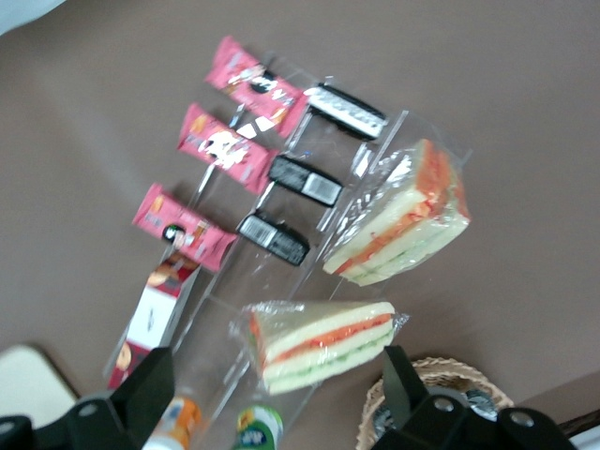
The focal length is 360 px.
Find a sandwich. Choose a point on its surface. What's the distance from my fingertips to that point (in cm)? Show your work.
Where the fingertips would meet: at (281, 349), depth ≈ 15.5 cm
Sandwich: at (309, 342), depth ≈ 29.4 cm
Ahead = object depth − fingertip depth = 29.4 − 15.5 = 13.9 cm
Right of the fingertips ≈ 1.4 cm
Down from the fingertips ≈ 4.2 cm
Distance = √(ahead² + right² + down²) = √(13.9² + 1.4² + 4.2²) = 14.6 cm
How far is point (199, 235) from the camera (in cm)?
44.7
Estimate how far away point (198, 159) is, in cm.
49.6
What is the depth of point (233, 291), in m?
0.53
